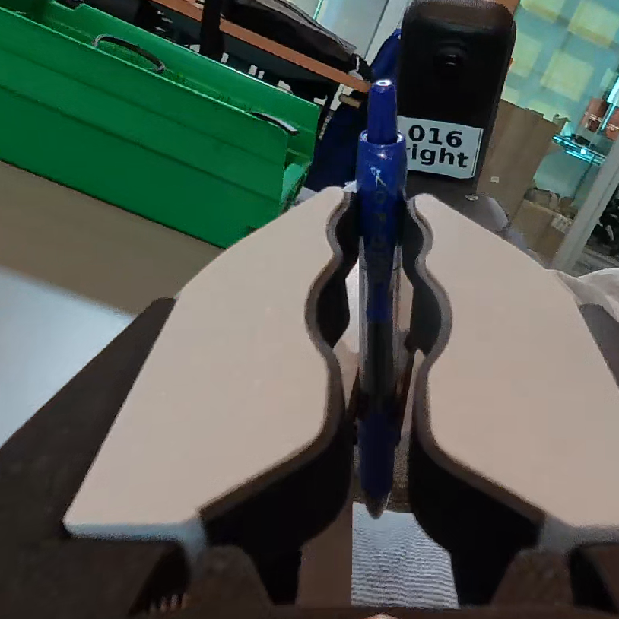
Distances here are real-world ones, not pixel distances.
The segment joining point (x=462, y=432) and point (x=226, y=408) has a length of 29 mm.
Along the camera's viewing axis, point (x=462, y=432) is 74 mm out.
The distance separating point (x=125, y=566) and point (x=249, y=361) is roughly 29 mm.
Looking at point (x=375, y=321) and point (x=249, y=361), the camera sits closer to point (x=249, y=361).
